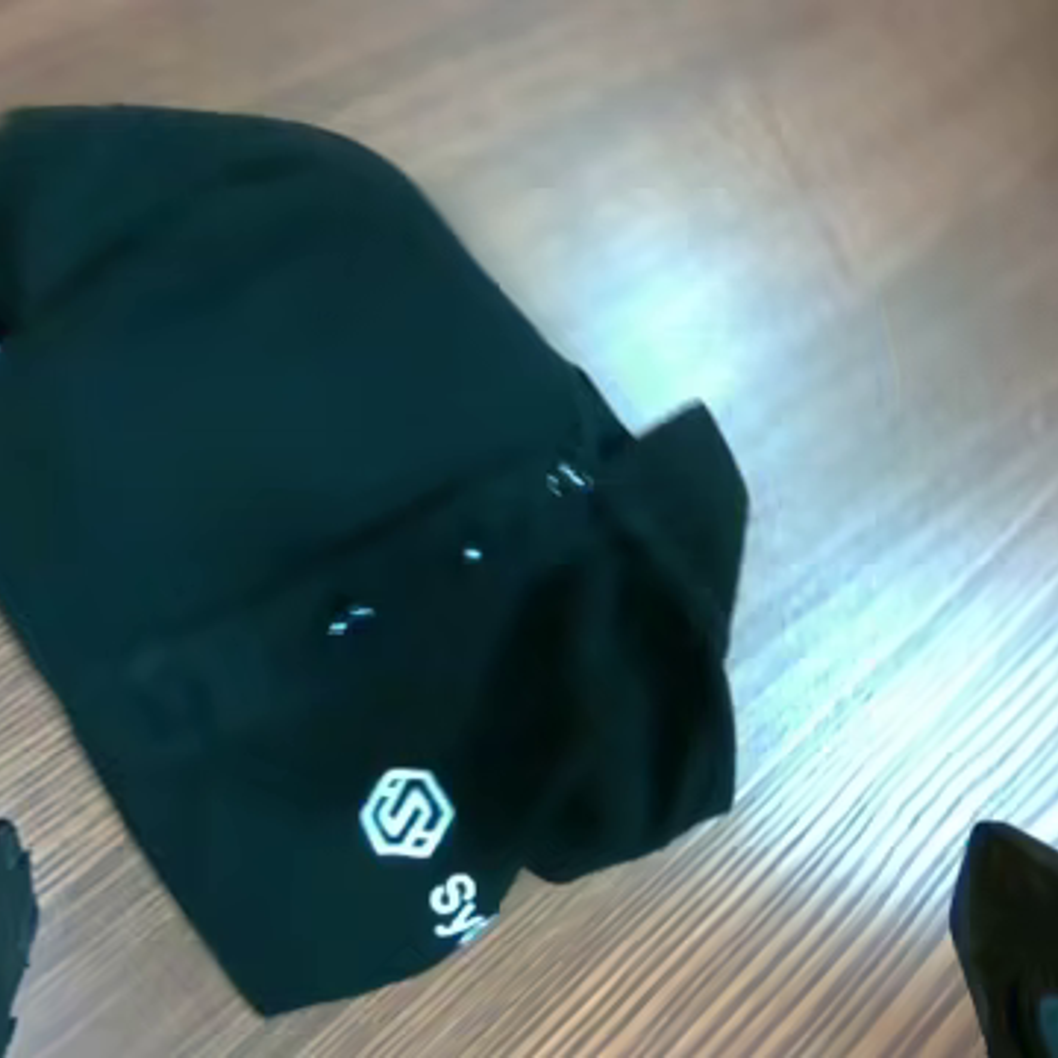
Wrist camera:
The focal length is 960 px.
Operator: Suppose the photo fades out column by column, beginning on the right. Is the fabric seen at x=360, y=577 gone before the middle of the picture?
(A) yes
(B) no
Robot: (B) no
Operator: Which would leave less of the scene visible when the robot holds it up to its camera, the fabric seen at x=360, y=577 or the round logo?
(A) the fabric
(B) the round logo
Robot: (A) the fabric
